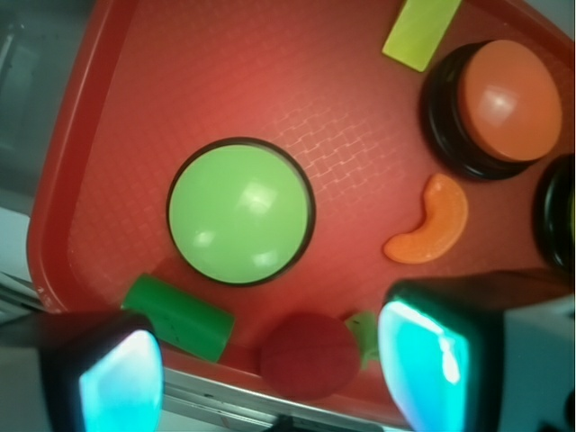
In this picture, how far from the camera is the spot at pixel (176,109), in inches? 6.9 inches
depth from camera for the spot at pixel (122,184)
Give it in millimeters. 177 millimeters
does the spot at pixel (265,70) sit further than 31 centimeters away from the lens no
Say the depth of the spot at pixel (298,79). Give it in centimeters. 17.8 centimeters
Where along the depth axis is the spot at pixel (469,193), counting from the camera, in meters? 0.185 meters
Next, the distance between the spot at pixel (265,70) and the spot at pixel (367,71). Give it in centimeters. 6.3 centimeters
